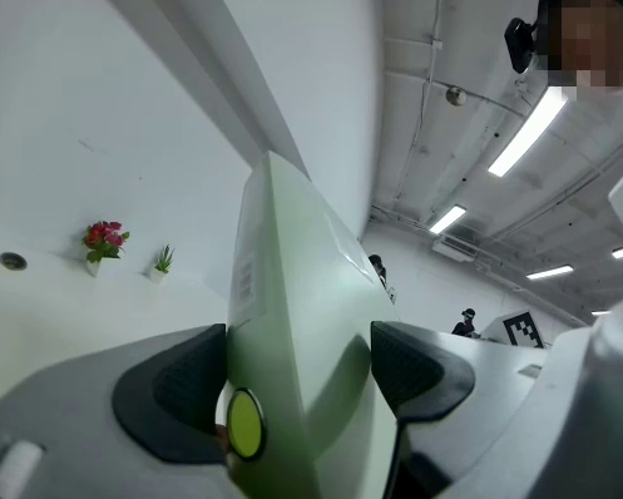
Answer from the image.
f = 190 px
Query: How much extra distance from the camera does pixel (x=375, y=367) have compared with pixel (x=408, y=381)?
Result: Just about 0.03 m.
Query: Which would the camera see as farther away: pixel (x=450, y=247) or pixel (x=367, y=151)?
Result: Pixel (x=450, y=247), by depth.
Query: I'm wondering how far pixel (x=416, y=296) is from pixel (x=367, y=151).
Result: Best guess: 3.78 m.
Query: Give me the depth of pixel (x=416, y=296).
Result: I'd estimate 4.29 m.
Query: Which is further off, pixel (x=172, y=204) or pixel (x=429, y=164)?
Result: It would be pixel (x=429, y=164).
